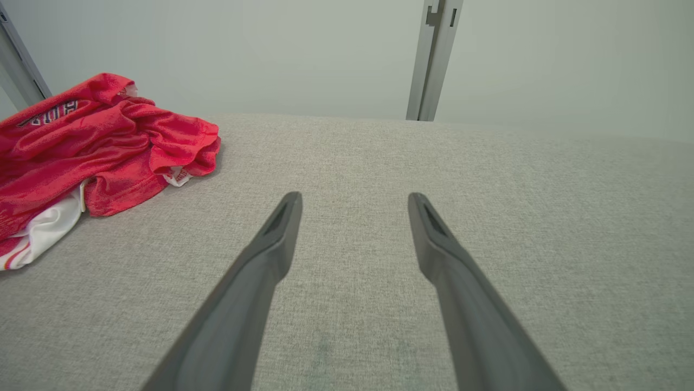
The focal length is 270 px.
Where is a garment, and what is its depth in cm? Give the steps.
Pixel: (92, 152)
Opposite edges: (57, 95), (116, 213)
Apparent size = √((116 - 57)² + (213 - 95)²) = 132 px
Actual size ≈ 11.0 cm
Depth = focal length · actual size / apparent size = 270 · 11.0 / 132 = 22.5 cm
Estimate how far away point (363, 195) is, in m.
0.256
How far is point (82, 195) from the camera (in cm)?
21.9
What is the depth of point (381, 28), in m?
0.582
